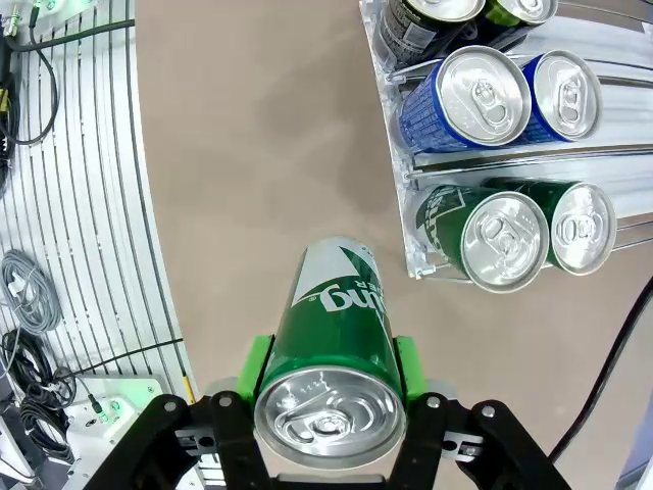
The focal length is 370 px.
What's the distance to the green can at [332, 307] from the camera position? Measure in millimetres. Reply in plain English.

The green can at [332, 307] lies at roughly 129 mm from the camera.

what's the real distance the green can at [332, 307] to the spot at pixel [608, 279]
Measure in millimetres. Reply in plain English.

The real-world distance between the green can at [332, 307] and the spot at pixel [608, 279] is approximately 360 mm.

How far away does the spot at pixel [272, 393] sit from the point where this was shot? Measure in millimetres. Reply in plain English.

The spot at pixel [272, 393] lies at roughly 102 mm from the camera.

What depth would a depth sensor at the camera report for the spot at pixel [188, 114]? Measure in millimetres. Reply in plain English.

The camera is separated from the spot at pixel [188, 114] by 294 mm.

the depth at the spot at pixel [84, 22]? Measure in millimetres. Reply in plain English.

Along the camera's viewing axis, the spot at pixel [84, 22] is 387 mm out.

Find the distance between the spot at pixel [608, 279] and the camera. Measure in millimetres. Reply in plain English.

The spot at pixel [608, 279] appears at a camera distance of 316 mm.

